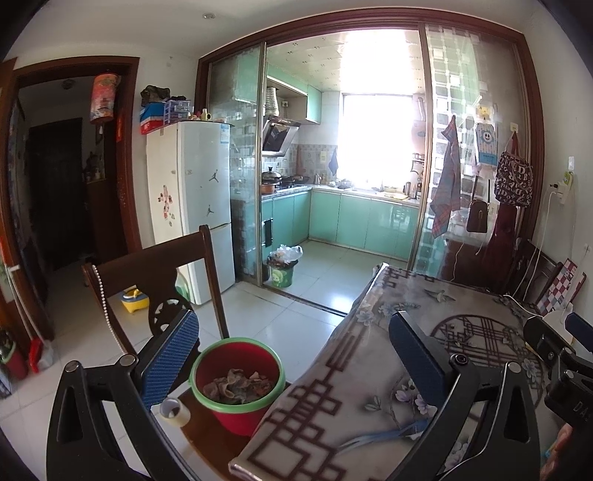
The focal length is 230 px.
(1) Is the plastic bag seen at (288, 253) further away from the camera than the white refrigerator seen at (192, 207)?
Solution: yes
(2) Where along the depth axis is the spot at pixel (272, 184), counting from the camera?
Solution: 2.39 m
(3) what is distance between the plastic bag seen at (288, 253) and the white refrigerator seen at (192, 207)
Solution: 0.94 m
(4) Depth estimate for the spot at pixel (194, 279), please.
Solution: 1.68 m
(5) Which of these two is further from the camera: the spot at pixel (354, 185), the spot at pixel (446, 205)?
Solution: the spot at pixel (354, 185)
